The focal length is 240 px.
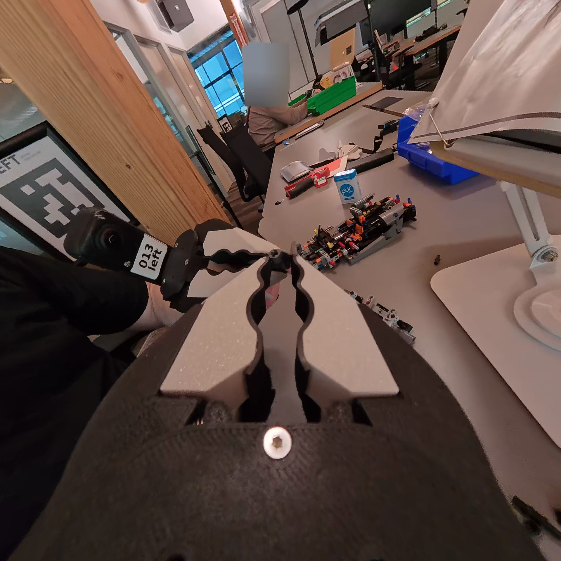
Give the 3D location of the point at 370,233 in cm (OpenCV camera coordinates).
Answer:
(16.0, -8.5, 42.1)

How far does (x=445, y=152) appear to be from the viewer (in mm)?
231

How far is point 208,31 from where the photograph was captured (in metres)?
4.679

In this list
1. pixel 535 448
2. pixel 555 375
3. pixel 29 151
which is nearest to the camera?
pixel 535 448

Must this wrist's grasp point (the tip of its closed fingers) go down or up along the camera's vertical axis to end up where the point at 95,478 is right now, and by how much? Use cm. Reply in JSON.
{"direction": "down", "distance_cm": 5.5}

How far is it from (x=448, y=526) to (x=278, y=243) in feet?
1.858

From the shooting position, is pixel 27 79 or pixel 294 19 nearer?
pixel 27 79

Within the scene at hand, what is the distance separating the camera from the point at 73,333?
1.023ft

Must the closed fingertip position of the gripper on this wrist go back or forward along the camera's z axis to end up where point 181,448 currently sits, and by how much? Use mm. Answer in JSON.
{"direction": "back", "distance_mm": 104}

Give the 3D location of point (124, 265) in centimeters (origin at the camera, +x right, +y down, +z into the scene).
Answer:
(-14.1, -1.4, 21.3)

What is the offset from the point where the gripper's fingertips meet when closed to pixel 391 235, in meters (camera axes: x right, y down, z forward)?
(0.193, -0.063, 0.256)

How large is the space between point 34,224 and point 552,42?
93.9 cm

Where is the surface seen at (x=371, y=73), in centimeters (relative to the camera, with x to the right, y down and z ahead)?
(168.5, -385.1, 437.2)

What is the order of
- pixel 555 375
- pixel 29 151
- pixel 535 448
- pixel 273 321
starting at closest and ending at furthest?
pixel 535 448 → pixel 555 375 → pixel 273 321 → pixel 29 151

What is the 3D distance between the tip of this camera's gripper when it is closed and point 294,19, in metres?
7.117

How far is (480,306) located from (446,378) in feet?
0.321

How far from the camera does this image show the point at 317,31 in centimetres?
140.5

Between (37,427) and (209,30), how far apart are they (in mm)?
6868

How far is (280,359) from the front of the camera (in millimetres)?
337

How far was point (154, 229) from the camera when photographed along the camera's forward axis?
2.266 ft

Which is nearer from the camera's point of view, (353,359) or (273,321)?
(353,359)

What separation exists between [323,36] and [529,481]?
78.48 inches

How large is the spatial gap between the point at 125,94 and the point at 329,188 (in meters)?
0.548

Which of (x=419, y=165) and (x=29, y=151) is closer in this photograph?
(x=419, y=165)

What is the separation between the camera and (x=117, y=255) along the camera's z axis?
0.206 metres

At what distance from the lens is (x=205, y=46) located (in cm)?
495.2

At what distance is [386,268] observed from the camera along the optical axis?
373 mm
